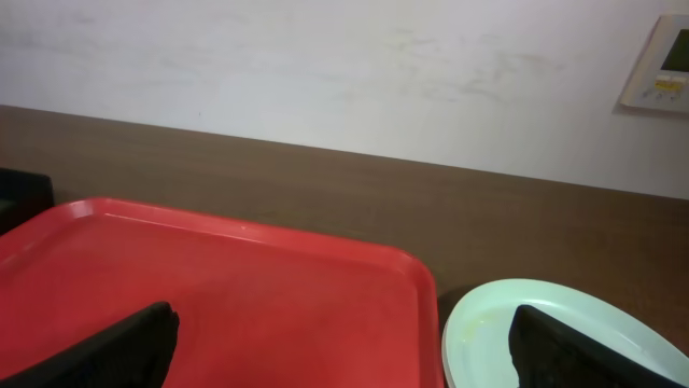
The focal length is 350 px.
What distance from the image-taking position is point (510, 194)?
1.812 feet

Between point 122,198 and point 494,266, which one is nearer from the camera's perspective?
point 494,266

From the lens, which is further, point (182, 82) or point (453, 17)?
point (182, 82)

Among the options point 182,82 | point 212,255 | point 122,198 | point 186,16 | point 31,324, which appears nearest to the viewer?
point 31,324

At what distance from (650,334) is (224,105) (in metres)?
0.639

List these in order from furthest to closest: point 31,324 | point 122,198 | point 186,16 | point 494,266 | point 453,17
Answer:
1. point 186,16
2. point 453,17
3. point 122,198
4. point 494,266
5. point 31,324

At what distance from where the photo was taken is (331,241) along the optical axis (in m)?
0.373

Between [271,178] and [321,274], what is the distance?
221 mm

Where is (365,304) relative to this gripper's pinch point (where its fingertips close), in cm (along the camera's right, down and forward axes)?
(2.2, 6.7, 22.5)

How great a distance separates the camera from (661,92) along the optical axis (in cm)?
52.1

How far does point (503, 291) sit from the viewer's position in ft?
1.044

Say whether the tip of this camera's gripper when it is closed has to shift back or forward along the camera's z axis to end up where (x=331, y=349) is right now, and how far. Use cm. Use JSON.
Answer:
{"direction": "forward", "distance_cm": 18.1}

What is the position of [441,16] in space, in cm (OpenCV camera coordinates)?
(15.0, -26.2, 51.7)

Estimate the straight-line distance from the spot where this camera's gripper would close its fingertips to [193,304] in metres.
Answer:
0.251

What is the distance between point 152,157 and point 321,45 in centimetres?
32.1

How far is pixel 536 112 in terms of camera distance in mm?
563

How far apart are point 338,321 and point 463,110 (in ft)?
1.392

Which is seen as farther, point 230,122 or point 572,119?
point 230,122

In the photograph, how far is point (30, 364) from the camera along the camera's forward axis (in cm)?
24.3

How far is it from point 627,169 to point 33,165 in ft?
3.037

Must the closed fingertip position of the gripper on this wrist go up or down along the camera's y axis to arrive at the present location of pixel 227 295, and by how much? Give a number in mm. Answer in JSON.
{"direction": "down", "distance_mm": 58}

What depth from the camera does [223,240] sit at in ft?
1.248

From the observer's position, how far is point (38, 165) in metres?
0.491

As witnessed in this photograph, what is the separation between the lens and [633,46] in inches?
19.75

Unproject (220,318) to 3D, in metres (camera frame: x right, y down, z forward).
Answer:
(-0.101, 0.105, 0.291)

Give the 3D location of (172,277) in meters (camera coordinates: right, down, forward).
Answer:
(-0.158, 0.080, 0.327)
